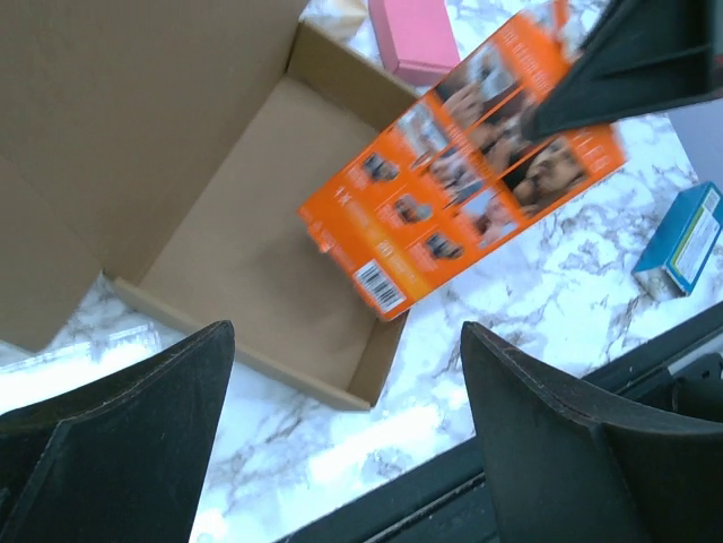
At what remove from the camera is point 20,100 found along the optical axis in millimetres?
140

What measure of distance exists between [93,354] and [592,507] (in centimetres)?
32.0

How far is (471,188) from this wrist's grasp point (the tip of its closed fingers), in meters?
0.15

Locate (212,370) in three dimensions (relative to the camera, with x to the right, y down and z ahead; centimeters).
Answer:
(-4.5, 2.8, 13.0)

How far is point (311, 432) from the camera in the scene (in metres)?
0.34

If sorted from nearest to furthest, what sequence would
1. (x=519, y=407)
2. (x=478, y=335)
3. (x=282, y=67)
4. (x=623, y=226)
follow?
(x=519, y=407) → (x=478, y=335) → (x=282, y=67) → (x=623, y=226)

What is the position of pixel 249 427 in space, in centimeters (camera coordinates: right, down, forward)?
(-8.5, 11.0, 32.3)

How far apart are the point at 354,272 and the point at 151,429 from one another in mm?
214

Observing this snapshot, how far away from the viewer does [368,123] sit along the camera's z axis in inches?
17.10

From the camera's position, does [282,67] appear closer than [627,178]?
Yes

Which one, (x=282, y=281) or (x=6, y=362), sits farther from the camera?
(x=282, y=281)

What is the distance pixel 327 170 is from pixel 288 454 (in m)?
0.24

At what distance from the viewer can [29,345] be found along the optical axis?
22.8 centimetres

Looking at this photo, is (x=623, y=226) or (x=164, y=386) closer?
(x=164, y=386)

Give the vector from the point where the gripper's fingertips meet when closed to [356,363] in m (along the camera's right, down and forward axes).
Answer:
(0.000, 0.053, 0.218)

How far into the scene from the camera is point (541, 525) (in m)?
0.08

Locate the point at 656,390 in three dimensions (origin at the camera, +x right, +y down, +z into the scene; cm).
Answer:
(32.7, 12.7, 48.9)

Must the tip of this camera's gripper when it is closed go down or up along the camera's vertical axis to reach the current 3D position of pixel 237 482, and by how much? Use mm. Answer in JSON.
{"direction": "down", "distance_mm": 127}

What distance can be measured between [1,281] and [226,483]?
20.0cm

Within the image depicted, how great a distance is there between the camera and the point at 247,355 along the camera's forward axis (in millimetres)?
286

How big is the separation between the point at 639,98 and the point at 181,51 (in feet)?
0.75

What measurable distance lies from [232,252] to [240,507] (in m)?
0.19

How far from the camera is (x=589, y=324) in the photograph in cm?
47.7

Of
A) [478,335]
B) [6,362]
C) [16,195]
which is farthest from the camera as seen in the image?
[6,362]

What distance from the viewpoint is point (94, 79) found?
0.551 feet

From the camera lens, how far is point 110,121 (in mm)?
191

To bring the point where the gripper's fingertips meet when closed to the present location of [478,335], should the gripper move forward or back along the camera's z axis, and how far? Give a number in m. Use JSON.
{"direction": "back", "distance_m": 0.018}
